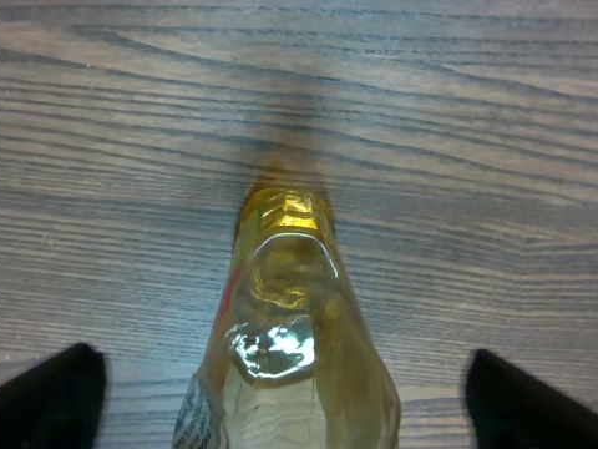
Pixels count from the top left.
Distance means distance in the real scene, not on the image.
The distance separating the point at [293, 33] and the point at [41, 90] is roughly 0.111 metres.
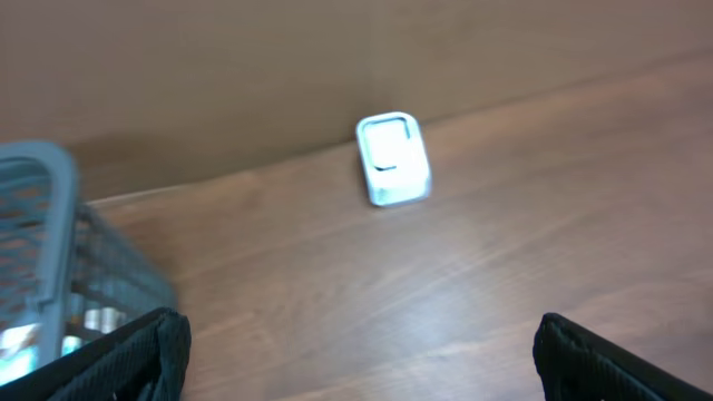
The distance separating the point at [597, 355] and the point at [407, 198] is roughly 0.511 metres.
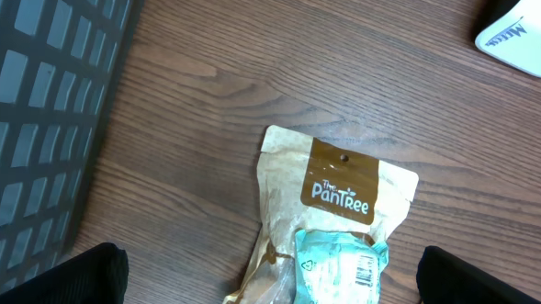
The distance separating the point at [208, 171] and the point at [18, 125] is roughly 0.155 metres.
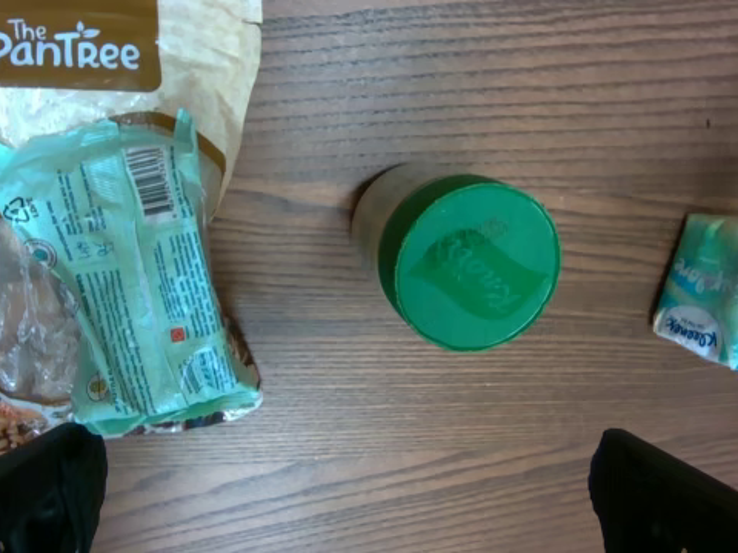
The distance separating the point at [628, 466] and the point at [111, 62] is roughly 0.205 metres.
